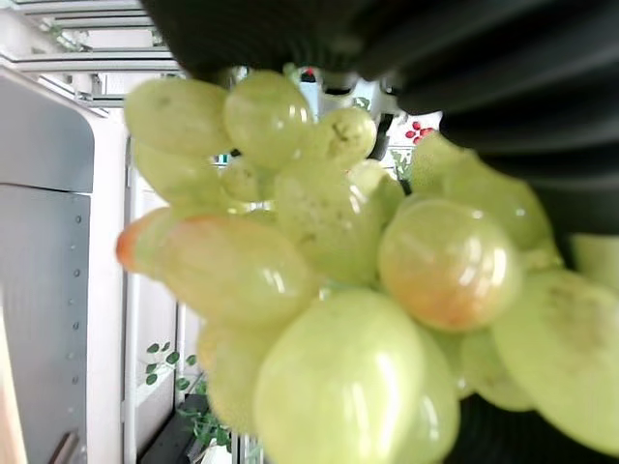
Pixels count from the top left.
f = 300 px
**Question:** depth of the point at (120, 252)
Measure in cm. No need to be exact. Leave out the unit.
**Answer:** 9

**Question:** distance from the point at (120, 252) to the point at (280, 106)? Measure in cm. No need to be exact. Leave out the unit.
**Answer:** 6

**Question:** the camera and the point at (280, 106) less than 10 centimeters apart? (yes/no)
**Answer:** yes

